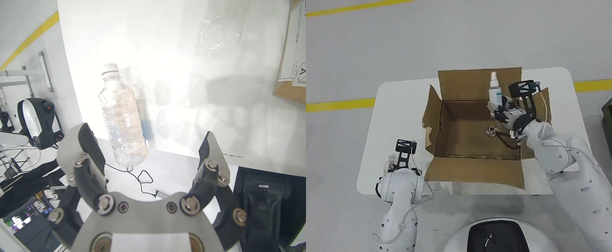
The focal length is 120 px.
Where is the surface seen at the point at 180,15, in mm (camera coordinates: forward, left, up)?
(150, -44, 157)

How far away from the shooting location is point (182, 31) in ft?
0.513

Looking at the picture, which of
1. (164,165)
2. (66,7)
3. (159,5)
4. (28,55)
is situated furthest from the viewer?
(28,55)

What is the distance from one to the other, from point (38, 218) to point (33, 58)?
171.19 inches

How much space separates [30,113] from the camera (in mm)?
1312

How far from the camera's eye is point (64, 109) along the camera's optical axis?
143.5 cm

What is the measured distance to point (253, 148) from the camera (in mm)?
162

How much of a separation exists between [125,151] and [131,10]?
0.782 feet

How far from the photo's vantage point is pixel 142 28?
0.178 meters

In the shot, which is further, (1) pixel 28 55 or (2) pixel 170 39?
(1) pixel 28 55

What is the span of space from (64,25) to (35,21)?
5.881 feet

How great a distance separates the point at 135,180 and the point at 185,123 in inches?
50.19

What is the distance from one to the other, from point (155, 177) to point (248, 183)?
2.556 feet

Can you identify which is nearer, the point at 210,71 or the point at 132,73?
the point at 210,71

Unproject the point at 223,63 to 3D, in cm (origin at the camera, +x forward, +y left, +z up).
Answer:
(14.8, -10.0, 8.6)

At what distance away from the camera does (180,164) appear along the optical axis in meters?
0.967

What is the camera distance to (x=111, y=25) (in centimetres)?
19.9

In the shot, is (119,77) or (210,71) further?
(119,77)

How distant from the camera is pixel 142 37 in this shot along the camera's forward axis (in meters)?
0.183

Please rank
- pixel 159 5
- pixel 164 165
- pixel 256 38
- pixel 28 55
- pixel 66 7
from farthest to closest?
pixel 28 55
pixel 164 165
pixel 66 7
pixel 159 5
pixel 256 38

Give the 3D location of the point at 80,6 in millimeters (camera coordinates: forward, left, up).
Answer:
(212, 141, 250)

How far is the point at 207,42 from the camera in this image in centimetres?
14.8

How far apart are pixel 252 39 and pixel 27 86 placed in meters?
2.653
